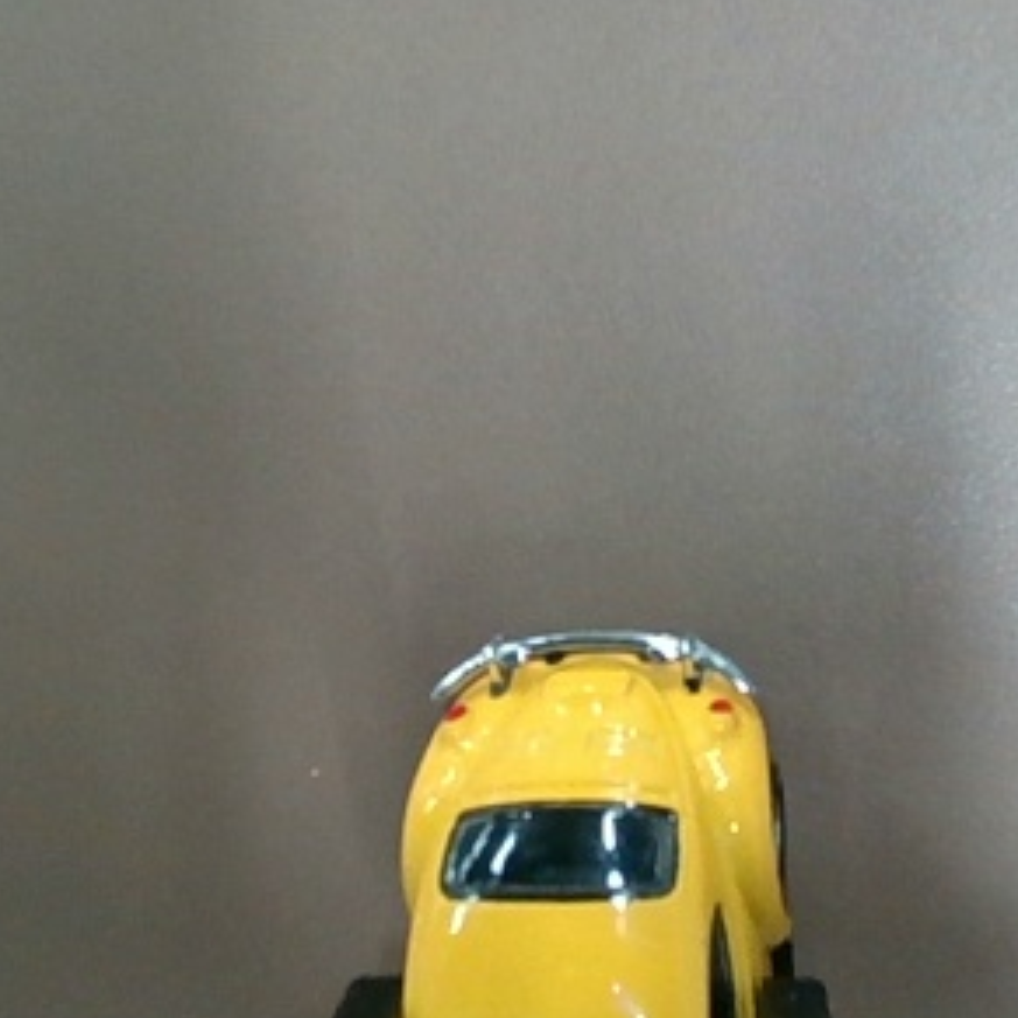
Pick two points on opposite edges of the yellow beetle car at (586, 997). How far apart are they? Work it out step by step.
Actual size ≈ 3.6 cm
Endpoints: (404, 997), (753, 997)
Size in pixels = 753 − 404 = 349 px
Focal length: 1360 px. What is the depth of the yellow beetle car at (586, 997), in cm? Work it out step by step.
Distance = focal length × actual size / size in pixels = 1360 × 3.6 / 349 = 14.0 cm
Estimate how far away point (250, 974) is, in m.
0.18
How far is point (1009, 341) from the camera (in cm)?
17.2
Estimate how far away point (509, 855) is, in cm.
13.9
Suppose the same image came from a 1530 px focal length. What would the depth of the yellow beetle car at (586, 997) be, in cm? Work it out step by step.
Distance = focal length × actual size / size in pixels = 1530 × 3.6 / 349 = 15.8 cm
